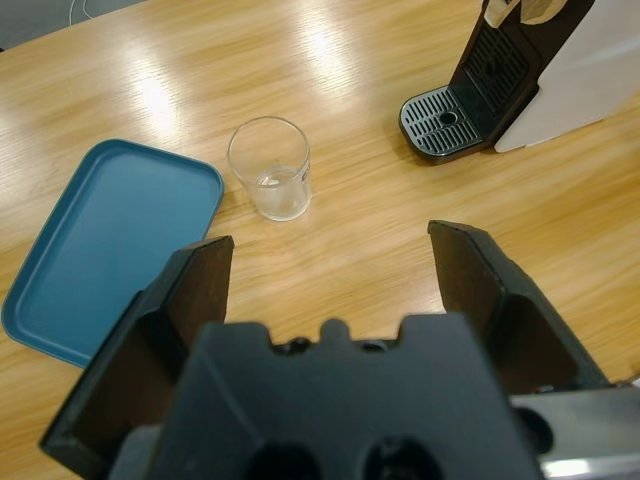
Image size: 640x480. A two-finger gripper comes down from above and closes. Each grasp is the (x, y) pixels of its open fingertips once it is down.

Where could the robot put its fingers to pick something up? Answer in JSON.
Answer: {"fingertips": [[225, 171], [315, 147]]}

